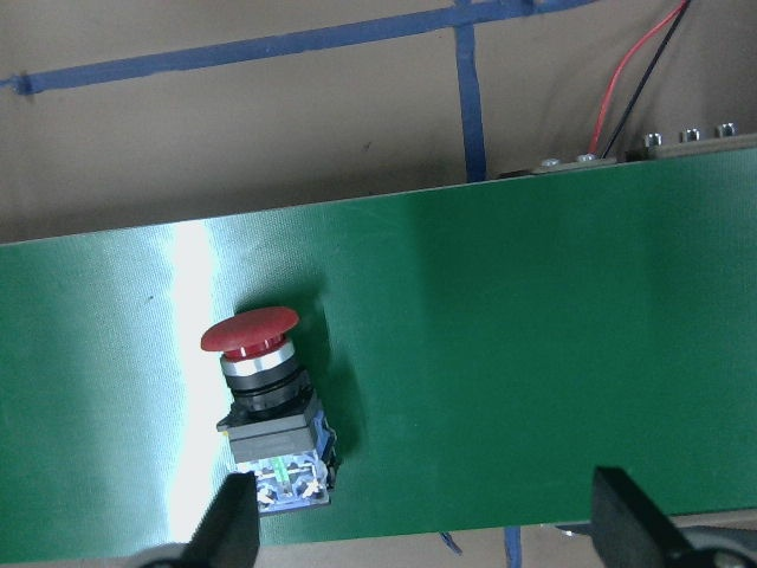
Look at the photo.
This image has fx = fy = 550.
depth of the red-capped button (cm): 21.3
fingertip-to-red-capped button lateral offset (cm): 6.2 to the left
